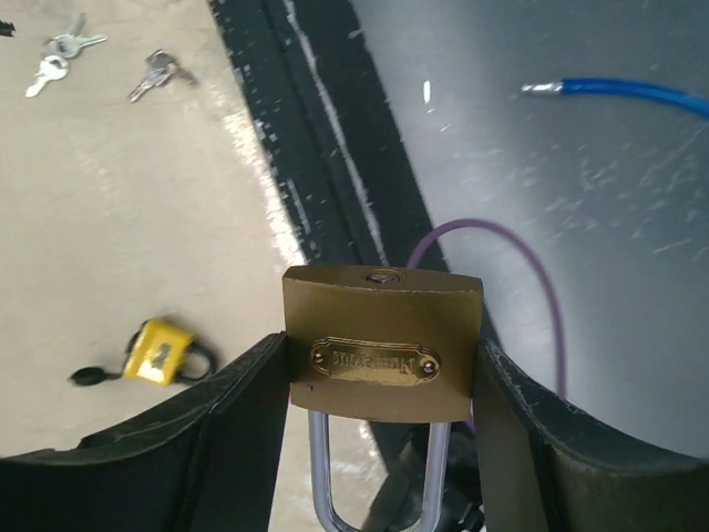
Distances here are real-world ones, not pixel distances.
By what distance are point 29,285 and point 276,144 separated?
9.17 inches

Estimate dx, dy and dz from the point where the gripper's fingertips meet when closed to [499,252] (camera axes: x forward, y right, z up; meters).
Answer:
(0.240, 0.112, 0.037)

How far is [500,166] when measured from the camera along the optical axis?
1.273 ft

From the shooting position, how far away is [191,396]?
0.323 ft

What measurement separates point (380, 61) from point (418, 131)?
66 mm

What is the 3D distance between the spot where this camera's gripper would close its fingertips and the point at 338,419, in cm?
27.6

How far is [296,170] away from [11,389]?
294 mm

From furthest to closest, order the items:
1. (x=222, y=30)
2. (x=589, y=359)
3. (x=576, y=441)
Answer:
(x=222, y=30)
(x=589, y=359)
(x=576, y=441)

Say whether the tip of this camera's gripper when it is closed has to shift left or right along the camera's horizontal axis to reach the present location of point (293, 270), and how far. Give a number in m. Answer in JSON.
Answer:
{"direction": "left", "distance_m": 0.026}

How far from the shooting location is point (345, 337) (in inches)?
5.37

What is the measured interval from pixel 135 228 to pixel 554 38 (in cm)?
38.5

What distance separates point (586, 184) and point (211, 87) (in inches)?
12.79

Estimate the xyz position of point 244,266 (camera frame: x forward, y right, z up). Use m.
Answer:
(0.408, -0.090, -0.001)

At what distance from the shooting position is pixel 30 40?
0.42 metres

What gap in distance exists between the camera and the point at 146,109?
0.41 metres

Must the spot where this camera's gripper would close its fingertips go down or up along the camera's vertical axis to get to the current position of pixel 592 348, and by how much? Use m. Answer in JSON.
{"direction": "down", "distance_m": 0.044}

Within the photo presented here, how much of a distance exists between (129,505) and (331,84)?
380 mm

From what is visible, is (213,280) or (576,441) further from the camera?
(213,280)

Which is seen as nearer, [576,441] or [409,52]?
[576,441]

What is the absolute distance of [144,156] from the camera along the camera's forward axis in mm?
413

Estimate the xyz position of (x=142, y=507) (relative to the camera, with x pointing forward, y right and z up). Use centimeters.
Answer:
(6.3, -2.7, -3.0)

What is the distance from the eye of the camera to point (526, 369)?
1.267 ft

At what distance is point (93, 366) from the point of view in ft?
1.32

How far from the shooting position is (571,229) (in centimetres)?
38.4

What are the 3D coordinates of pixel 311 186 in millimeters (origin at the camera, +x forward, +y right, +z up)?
(401, -34, 65)

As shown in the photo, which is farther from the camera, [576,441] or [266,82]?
[266,82]

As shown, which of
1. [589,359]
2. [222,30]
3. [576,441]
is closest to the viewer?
[576,441]
